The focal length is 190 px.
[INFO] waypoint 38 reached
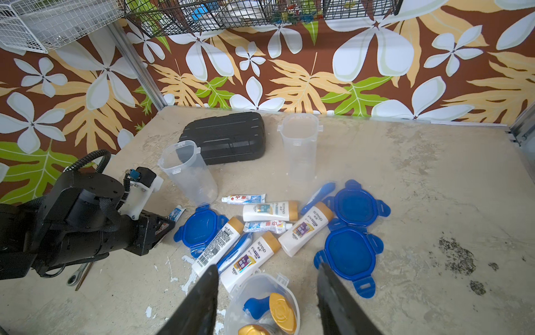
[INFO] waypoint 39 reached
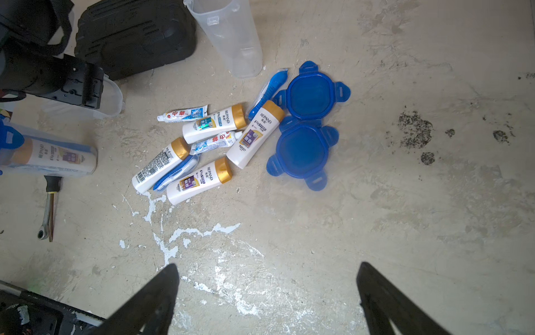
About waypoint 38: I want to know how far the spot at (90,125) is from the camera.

64.1 centimetres.

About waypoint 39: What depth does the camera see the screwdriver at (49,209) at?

41.7 centimetres.

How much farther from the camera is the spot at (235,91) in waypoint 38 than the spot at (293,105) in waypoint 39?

36.2 centimetres.

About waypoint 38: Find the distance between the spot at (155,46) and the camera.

67.3 centimetres.

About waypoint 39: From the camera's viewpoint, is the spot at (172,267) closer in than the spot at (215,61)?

Yes.

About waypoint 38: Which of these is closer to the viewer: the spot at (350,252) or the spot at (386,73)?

The spot at (350,252).

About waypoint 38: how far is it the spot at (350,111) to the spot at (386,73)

13.6 centimetres.

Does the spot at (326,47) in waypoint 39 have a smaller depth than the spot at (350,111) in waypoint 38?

Yes.

